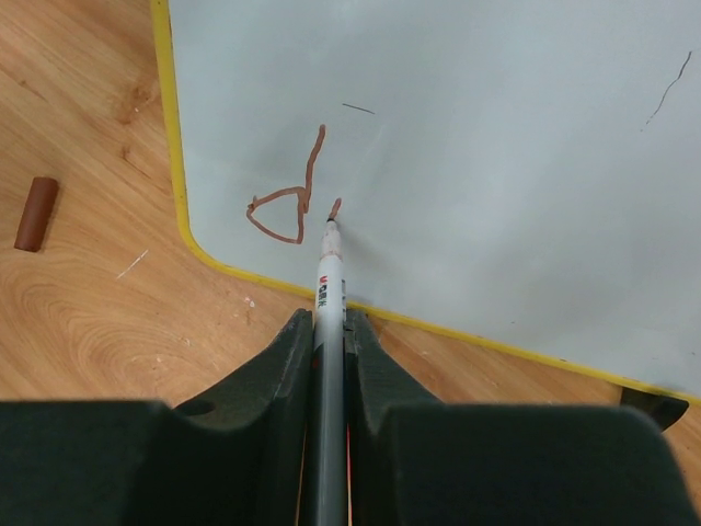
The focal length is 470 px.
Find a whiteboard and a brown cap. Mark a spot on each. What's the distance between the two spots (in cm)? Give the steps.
Whiteboard: at (569, 158), depth ≈ 15.6 cm
Brown cap: at (43, 191), depth ≈ 26.0 cm
Difference in the image plane ≈ 24.4 cm
Depth difference = 26.0 - 15.6 = 10.4 cm
Total distance = sqrt(difference in the image plane^2 + depth difference^2) = sqrt(24.4^2 + 10.4^2) = 26.5 cm
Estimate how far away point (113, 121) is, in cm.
27.3
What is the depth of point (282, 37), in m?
0.15
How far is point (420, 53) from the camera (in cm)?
14.3
